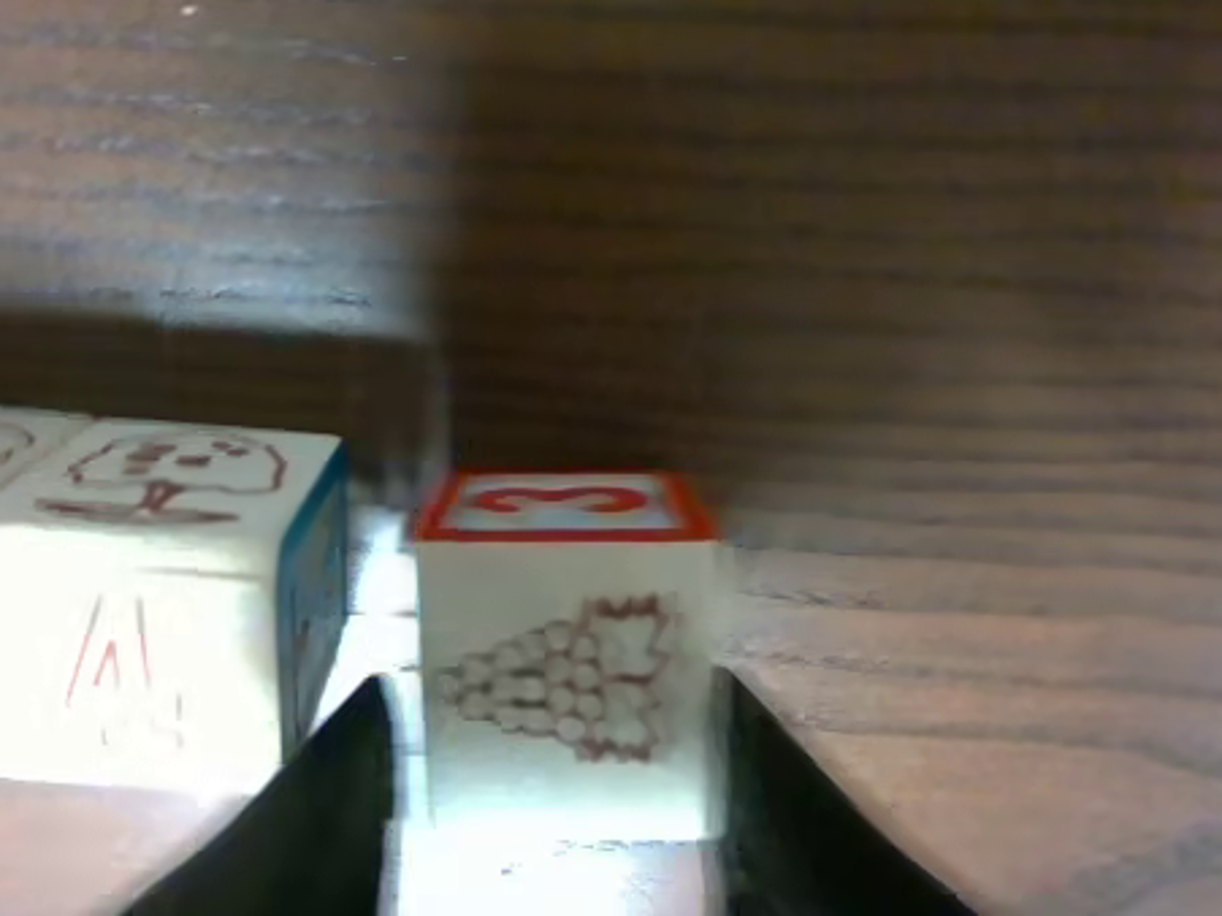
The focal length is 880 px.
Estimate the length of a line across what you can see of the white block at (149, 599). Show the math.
True size ~ 4.0 cm
Endpoints: (140, 783), (158, 423)
Apparent size = sqrt((158 - 140)**2 + (783 - 423)**2) = 360 px
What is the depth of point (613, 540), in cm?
8.3
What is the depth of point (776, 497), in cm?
11.1
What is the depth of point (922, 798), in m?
0.127
